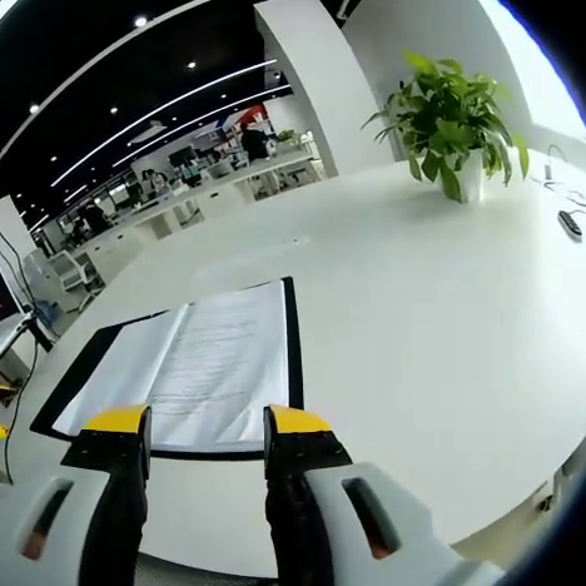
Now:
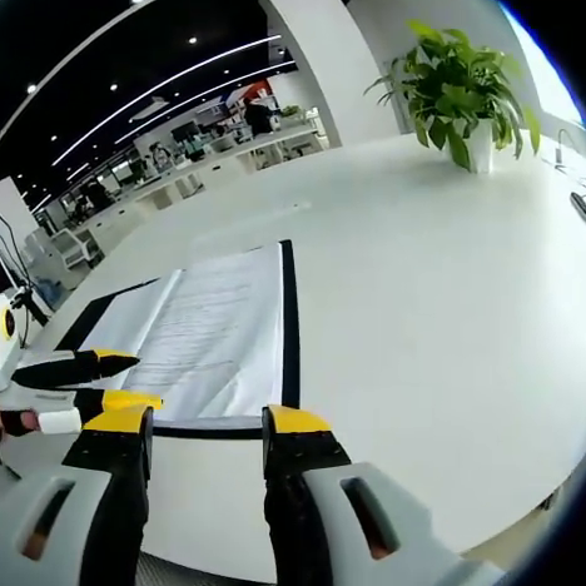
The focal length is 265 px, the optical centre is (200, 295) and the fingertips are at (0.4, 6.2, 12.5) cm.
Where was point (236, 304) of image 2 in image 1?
[243, 340]
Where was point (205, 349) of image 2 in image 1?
[218, 381]
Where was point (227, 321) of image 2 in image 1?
[236, 355]
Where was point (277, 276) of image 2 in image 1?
[280, 313]
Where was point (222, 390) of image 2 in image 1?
[236, 418]
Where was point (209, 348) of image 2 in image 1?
[222, 380]
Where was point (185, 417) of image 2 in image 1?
[203, 442]
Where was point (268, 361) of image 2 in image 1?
[277, 391]
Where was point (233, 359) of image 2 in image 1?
[245, 391]
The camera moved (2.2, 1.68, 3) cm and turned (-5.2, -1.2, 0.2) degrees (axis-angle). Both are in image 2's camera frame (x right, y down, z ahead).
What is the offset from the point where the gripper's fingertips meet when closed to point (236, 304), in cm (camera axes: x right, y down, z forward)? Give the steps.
In image 1: (243, 340)
Lens distortion: too large to triangulate
Depth by eye ~ 32.2 cm
Right of the camera = (x - centre x) * depth / focal length = (236 - 200) * 32.2 / 265 = 4.4 cm
Down from the camera = (y - centre y) * depth / focal length = (304 - 295) * 32.2 / 265 = 1.1 cm
Offset = (right, down, depth) - fingertips = (4.4, 1.1, 32.2) - (0.4, 6.2, 12.5) = (4.0, -5.1, 19.7) cm
Between the fingers? no
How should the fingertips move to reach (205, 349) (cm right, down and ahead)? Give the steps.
In image 1: (218, 381)
Lens distortion: small
Without the rotation = (218, 381) rotated by (5.2, 1.2, -0.2) degrees = (223, 355)
Parallax in x = 223 - 205 = 18 px
Pixels from centre = 223 - 200 = 23 px
Depth = (focal length * move right - pixels from centre * move ahead) / parallax = (265 * 2.2 - 23 * 3) / 18 = (583 - 69) / 18 = 514 / 18 = 28.6 cm
Right of the camera ~ 0.6 cm
Down from the camera ~ 6.0 cm
Offset = (right, down, depth) - fingertips = (0.6, 6.0, 28.6) - (0.4, 6.2, 12.5) = (0.2, -0.2, 16.1) cm
Between the fingers? no
